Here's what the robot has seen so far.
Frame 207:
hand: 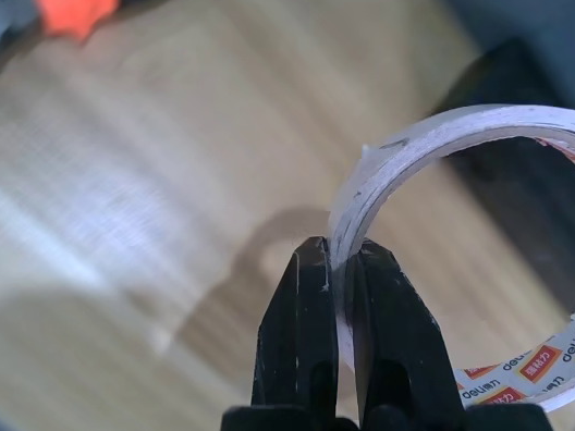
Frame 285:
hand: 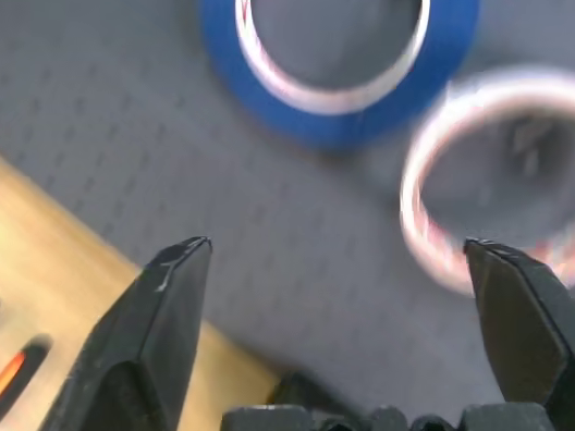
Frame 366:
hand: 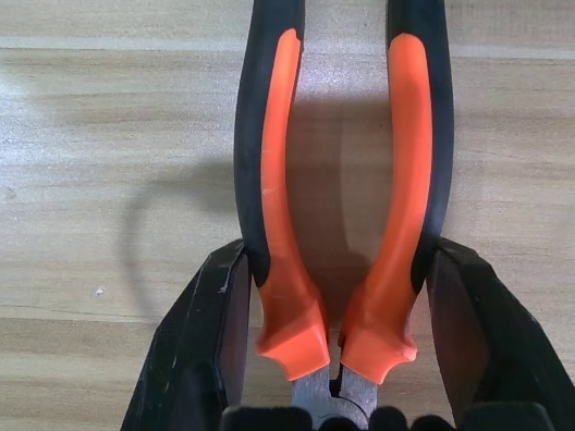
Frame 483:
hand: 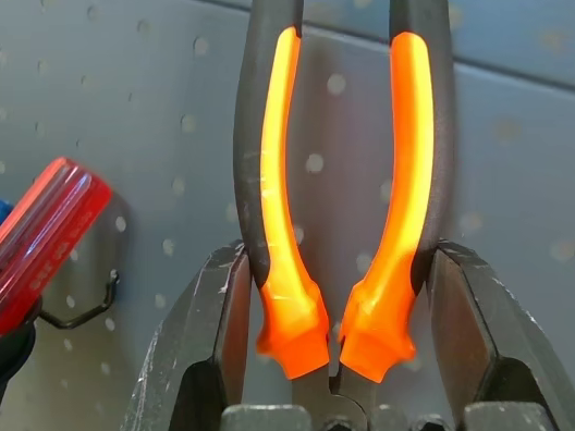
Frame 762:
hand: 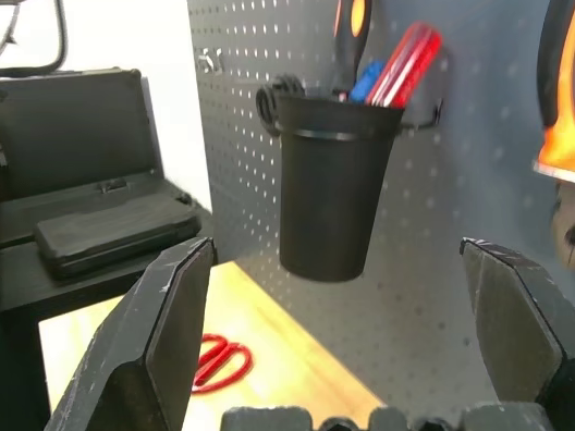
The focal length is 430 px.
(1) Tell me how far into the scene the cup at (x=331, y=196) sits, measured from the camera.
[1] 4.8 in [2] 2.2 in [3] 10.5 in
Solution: [3] 10.5 in
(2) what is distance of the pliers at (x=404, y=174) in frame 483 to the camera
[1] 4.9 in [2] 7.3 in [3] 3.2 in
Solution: [1] 4.9 in
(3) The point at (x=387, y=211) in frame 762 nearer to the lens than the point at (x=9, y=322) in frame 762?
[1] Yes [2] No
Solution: [1] Yes
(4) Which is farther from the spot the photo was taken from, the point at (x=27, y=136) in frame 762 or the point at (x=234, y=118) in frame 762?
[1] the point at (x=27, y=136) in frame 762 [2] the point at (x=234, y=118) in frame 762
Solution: [1] the point at (x=27, y=136) in frame 762
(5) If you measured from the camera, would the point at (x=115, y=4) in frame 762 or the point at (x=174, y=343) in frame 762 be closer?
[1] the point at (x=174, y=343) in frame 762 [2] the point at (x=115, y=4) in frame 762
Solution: [1] the point at (x=174, y=343) in frame 762
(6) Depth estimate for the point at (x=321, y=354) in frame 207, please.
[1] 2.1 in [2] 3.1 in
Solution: [2] 3.1 in
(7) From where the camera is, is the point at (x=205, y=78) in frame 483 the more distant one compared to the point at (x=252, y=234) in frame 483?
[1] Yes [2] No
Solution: [1] Yes
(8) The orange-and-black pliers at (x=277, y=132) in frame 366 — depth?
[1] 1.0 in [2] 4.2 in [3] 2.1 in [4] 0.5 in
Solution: [2] 4.2 in
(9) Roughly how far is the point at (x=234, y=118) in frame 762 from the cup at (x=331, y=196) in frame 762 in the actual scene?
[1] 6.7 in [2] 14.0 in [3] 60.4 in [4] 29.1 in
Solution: [2] 14.0 in
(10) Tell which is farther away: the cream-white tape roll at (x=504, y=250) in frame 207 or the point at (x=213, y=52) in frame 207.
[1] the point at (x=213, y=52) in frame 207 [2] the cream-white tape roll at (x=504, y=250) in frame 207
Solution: [2] the cream-white tape roll at (x=504, y=250) in frame 207
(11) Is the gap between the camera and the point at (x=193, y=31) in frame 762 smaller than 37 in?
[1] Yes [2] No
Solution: [1] Yes
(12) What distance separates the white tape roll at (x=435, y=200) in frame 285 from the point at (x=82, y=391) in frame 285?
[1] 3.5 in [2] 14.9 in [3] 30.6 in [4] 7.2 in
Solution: [4] 7.2 in
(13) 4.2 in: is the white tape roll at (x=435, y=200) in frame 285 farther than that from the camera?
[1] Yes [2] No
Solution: [1] Yes
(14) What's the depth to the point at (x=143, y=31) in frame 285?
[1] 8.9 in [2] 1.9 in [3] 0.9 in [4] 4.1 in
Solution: [1] 8.9 in
